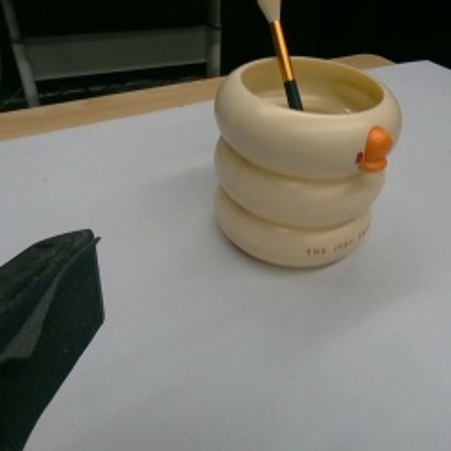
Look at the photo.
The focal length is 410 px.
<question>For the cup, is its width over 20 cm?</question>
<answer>No</answer>
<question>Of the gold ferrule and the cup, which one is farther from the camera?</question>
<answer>gold ferrule</answer>
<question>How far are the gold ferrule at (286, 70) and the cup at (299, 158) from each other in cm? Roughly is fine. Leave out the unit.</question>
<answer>6</answer>
